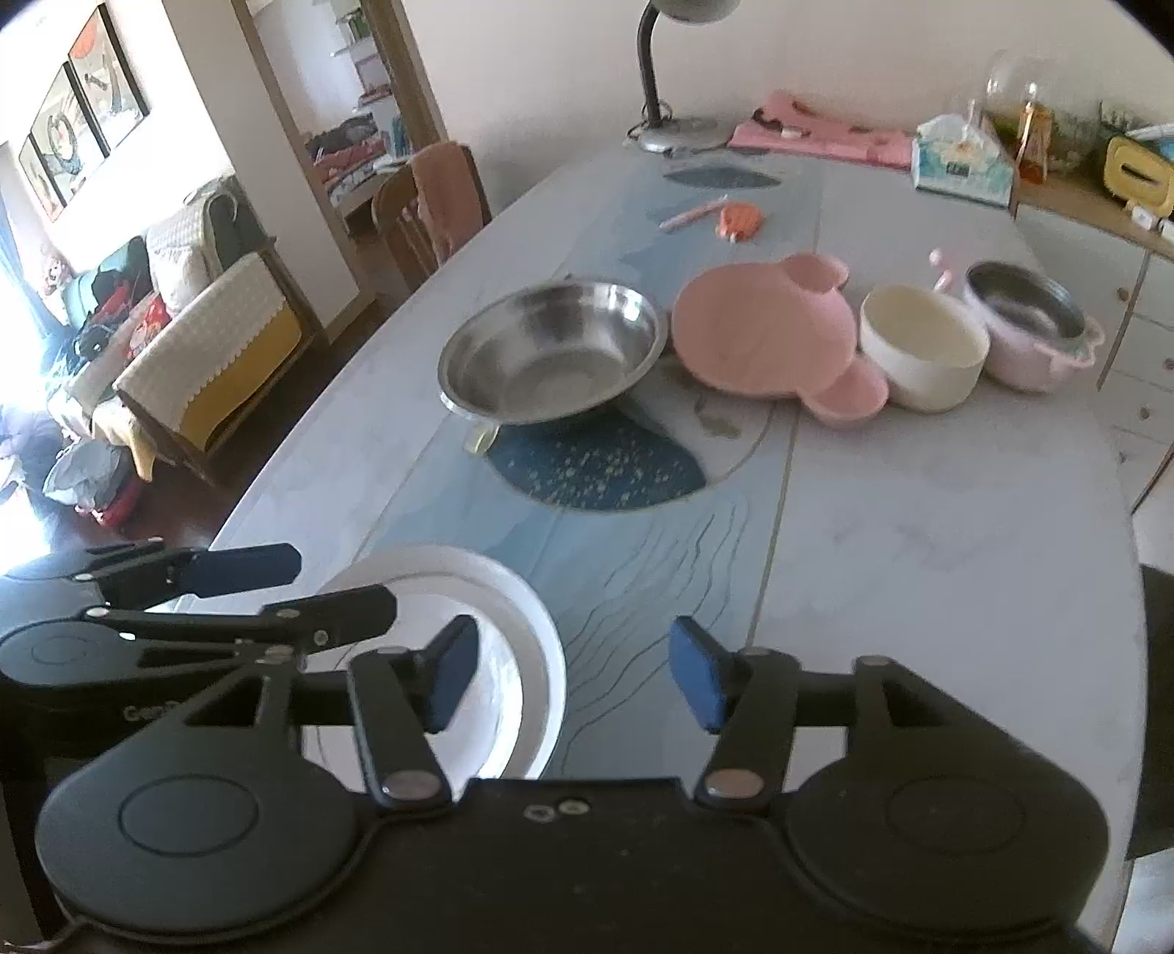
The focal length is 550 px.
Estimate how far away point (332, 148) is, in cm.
307.6
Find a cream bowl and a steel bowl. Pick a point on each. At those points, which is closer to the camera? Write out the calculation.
Cream bowl: at (931, 346), depth ≈ 37.2 cm
Steel bowl: at (552, 352), depth ≈ 49.0 cm
Comparison: 37.2 < 49.0
Closer to the camera: cream bowl
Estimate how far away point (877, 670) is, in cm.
8.0
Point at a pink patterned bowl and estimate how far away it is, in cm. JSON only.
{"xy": [752, 332], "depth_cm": 45.2}
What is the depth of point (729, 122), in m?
0.914
